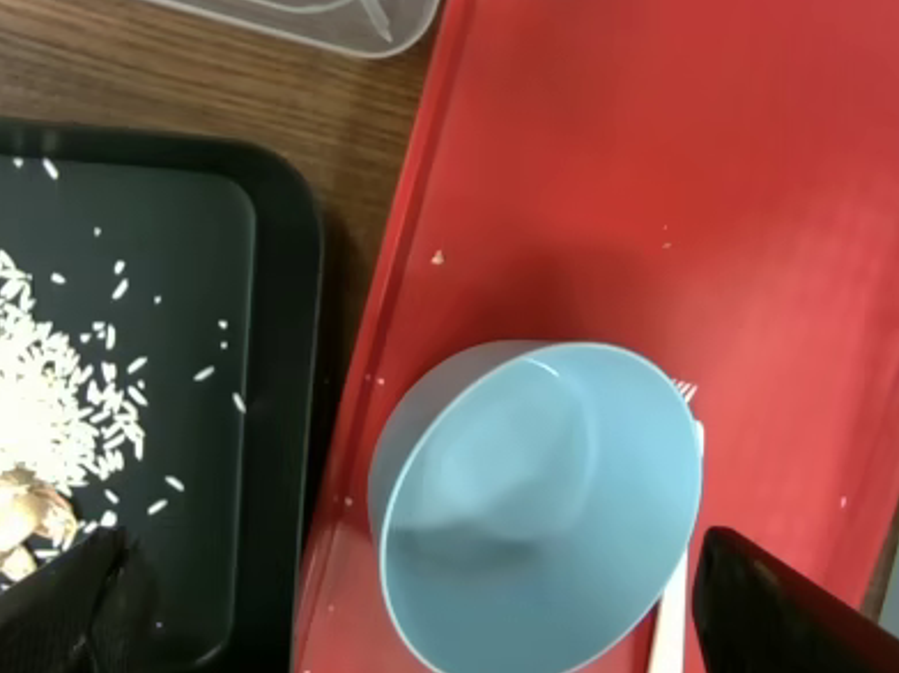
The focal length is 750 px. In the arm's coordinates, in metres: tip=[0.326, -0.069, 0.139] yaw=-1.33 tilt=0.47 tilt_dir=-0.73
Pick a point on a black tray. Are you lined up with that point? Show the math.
Black tray: at (196, 200)
Where the gripper would land: (233, 322)
Offset right in the picture ≈ -0.009 m
Offset up in the picture ≈ 0.037 m
Picture right, in the arm's axes = (cos(yaw), sin(yaw)) = (cos(-1.33), sin(-1.33)) = (0.238, -0.971)
Picture up, in the arm's axes = (-sin(yaw), cos(yaw)) = (0.971, 0.238)
Move = offset right × picture right + offset up × picture up = -0.009 × (0.238, -0.971) + 0.037 × (0.971, 0.238) = (0.034, 0.018) m
Target = tip + move = (0.326, -0.069) + (0.034, 0.018) = (0.360, -0.051) m
Length of the move = √(0.034² + 0.018²) = 0.038 m
Lined up (within 0.02 m)? 0.038 ≥ 0.02, so no
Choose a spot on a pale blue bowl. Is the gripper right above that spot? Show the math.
Pale blue bowl: at (539, 474)
Where the gripper would land: (233, 322)
Offset right in the picture ≈ 0.112 m
Offset up in the picture ≈ -0.068 m
Picture right, in the arm's axes = (cos(yaw), sin(yaw)) = (cos(-1.33), sin(-1.33)) = (0.238, -0.971)
Picture up, in the arm's axes = (-sin(yaw), cos(yaw)) = (0.971, 0.238)
Move = offset right × picture right + offset up × picture up = 0.112 × (0.238, -0.971) + (-0.068) × (0.971, 0.238) = (-0.039, -0.125) m
Target = tip + move = (0.326, -0.069) + (-0.039, -0.125) = (0.287, -0.194) m
Length of the move = √((-0.039)² + (-0.125)²) = 0.131 m
Lined up (within 0.02 m)? 0.131 ≥ 0.02, so no
